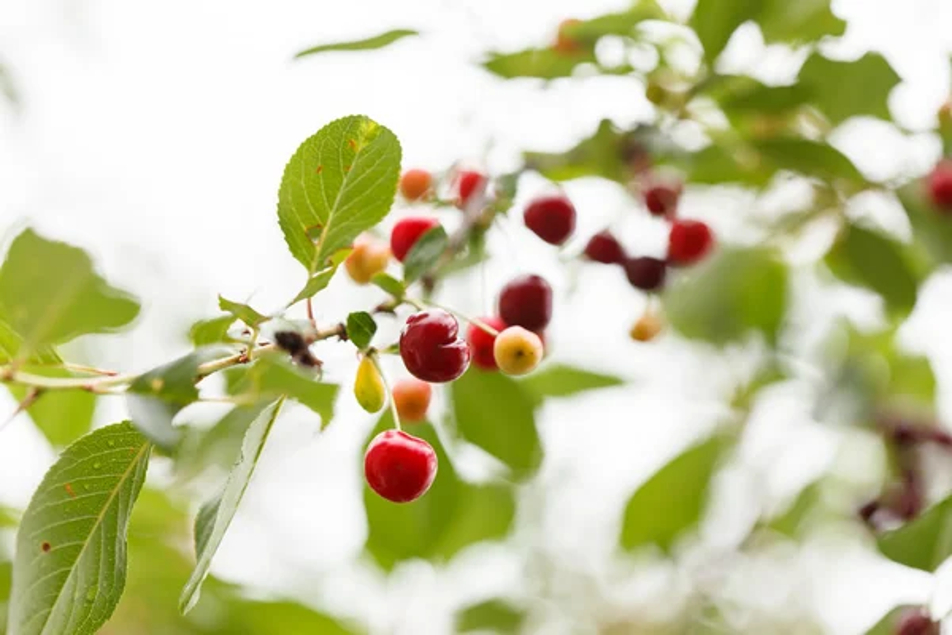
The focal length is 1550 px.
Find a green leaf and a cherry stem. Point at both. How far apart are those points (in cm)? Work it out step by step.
Green leaf: at (226, 504), depth: about 35.5 cm
Cherry stem: at (386, 388), depth: about 37.9 cm
Gap in the image plane: about 4.4 cm
Depth gap = 37.9 - 35.5 = 2.4 cm
Total distance = sqrt(gap in the image plane^2 + depth gap^2) = sqrt(4.4^2 + 2.4^2) = 5.0 cm
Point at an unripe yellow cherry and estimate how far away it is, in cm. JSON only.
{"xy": [370, 386], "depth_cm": 37.6}
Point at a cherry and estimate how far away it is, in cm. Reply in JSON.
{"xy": [399, 465], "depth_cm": 38.2}
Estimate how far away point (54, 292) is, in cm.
35.2
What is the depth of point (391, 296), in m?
0.395
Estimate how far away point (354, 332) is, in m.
0.371
